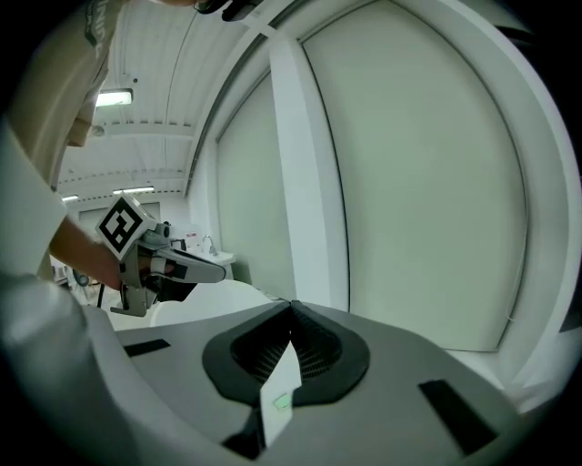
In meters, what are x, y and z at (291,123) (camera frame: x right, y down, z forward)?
(-0.001, -0.531, 0.559)

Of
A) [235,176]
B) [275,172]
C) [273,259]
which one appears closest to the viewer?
[275,172]

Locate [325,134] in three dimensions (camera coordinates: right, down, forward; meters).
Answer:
(0.161, -0.477, 0.568)

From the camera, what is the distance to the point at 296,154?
1.861 feet

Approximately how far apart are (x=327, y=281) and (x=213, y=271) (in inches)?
18.00

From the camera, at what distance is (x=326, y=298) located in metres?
0.545

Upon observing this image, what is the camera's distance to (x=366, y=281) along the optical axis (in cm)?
56.8

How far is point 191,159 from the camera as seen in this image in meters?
2.320

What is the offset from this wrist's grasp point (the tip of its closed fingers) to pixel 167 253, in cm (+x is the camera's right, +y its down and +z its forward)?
(-16.0, -2.6, 4.1)

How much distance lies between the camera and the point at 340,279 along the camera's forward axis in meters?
0.587

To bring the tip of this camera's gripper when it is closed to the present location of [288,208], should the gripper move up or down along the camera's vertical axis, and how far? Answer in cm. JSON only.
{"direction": "up", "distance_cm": 16.8}

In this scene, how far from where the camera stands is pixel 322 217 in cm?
52.0

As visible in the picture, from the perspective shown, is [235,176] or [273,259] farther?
[235,176]

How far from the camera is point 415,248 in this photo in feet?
1.361

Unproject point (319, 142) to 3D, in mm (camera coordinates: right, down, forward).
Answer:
(123, -398, 532)

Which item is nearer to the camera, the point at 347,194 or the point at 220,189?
the point at 347,194

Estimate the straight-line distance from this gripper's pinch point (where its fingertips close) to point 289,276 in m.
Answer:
0.905

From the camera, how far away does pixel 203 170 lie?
5.802ft

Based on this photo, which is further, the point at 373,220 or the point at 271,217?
the point at 271,217

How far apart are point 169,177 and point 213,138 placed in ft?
7.213

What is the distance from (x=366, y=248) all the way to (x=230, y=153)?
1734 mm

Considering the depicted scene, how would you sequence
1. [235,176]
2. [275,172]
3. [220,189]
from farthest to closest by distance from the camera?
[220,189] → [235,176] → [275,172]

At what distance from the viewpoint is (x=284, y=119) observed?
58.7 centimetres

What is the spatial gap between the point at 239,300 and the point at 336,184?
943 mm

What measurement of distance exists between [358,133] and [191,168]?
145.40 inches

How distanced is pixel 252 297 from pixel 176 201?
546.5 cm

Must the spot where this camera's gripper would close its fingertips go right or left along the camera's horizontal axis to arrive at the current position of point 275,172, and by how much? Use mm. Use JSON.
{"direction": "left", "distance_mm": 105}
